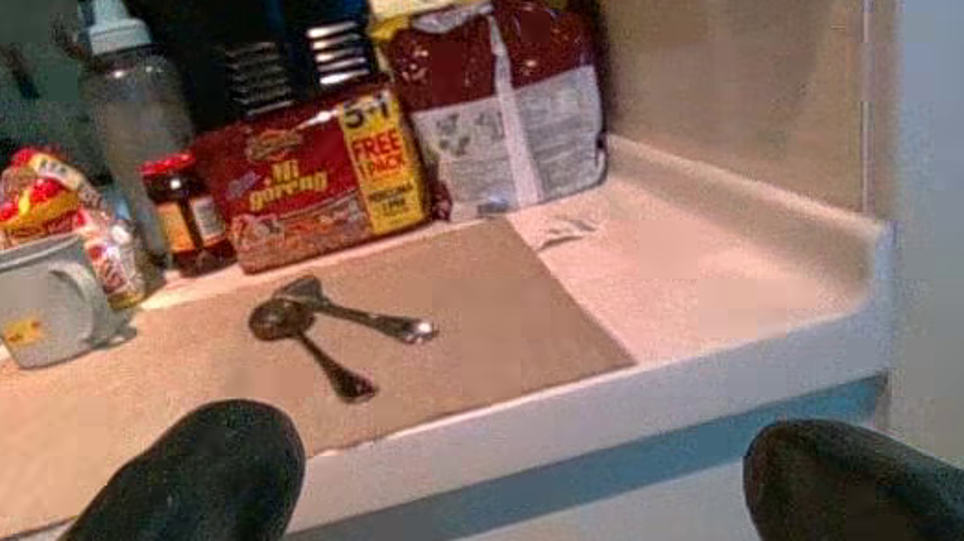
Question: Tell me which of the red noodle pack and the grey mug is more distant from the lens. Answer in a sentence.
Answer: The red noodle pack lies farther out.

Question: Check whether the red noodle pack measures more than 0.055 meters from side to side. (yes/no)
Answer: yes

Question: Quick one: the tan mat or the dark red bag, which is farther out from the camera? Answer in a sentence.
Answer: The dark red bag lies farther out.

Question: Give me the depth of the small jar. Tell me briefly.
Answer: 0.693 meters from the camera.

